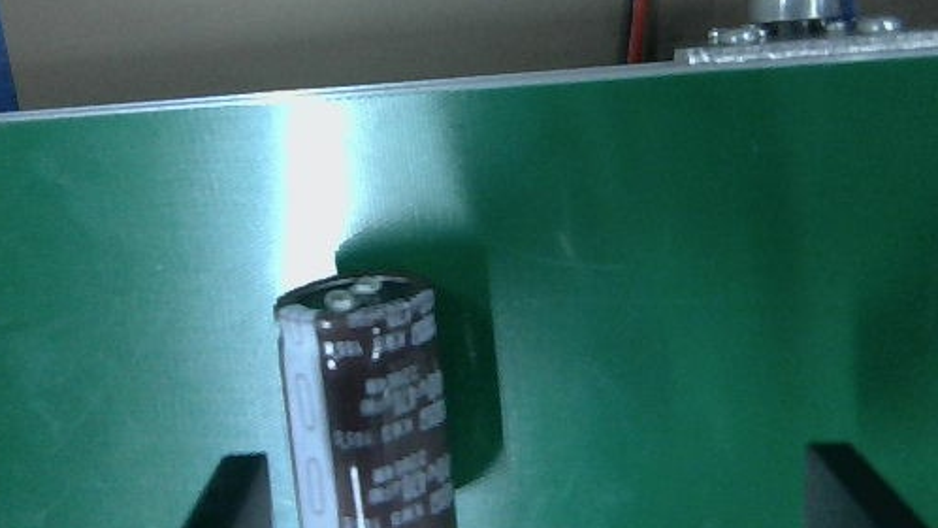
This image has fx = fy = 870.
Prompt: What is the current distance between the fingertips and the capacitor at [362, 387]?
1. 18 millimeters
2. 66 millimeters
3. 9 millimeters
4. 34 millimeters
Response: 4

